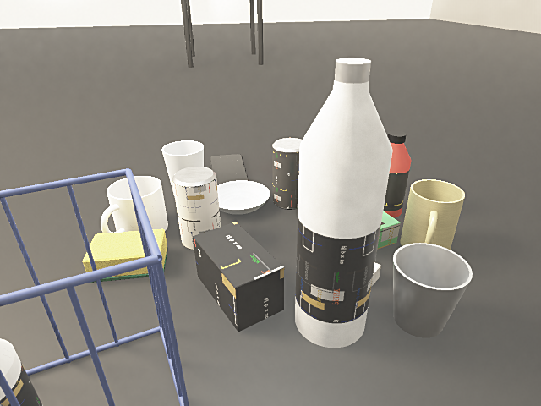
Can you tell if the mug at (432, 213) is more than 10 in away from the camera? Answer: yes
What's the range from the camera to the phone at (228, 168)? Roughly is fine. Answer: 34 in
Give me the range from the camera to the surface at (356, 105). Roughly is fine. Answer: 13 in
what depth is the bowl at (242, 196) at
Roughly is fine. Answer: 30 in
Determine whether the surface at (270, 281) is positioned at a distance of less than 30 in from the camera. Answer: yes
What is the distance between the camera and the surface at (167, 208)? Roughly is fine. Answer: 29 in
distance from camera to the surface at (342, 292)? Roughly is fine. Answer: 16 in
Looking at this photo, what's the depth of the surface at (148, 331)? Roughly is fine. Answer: 18 in
